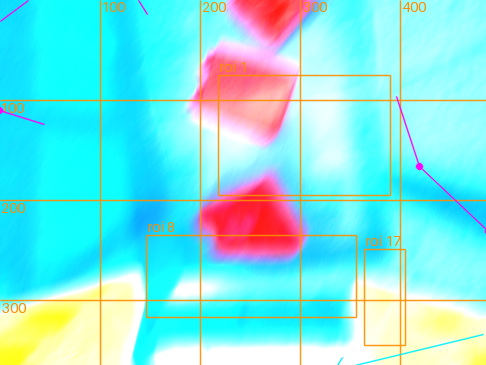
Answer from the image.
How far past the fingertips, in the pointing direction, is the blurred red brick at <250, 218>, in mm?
38
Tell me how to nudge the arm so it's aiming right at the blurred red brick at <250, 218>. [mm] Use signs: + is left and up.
(-2, 1)
